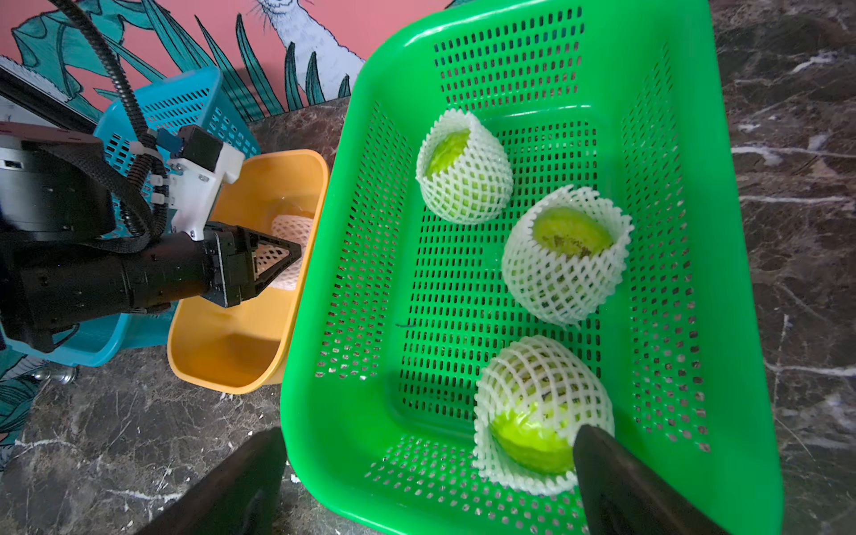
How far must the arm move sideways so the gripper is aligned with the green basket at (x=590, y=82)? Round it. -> 15 cm right, more or less.
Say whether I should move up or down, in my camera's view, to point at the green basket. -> Up, in the camera frame.
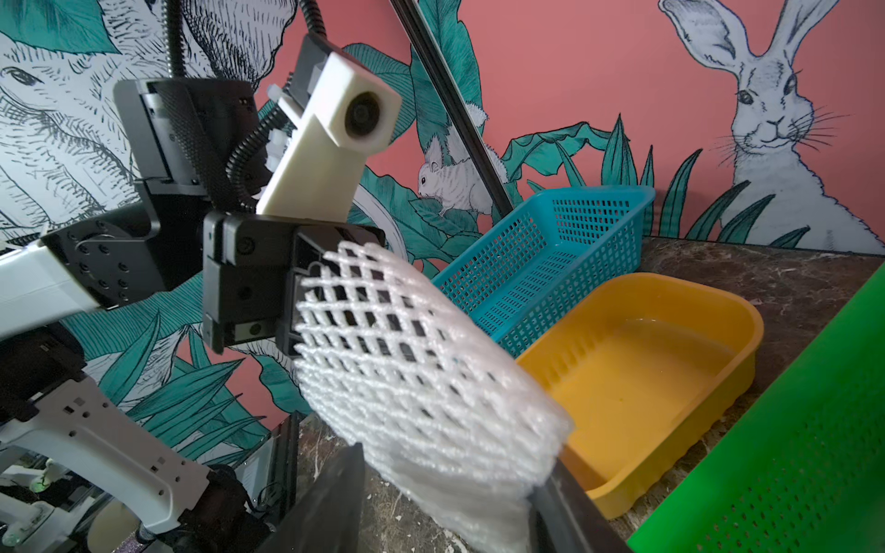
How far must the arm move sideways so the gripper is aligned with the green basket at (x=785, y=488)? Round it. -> 21 cm right, more or less.
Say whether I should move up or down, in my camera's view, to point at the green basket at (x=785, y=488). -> Down, in the camera frame.
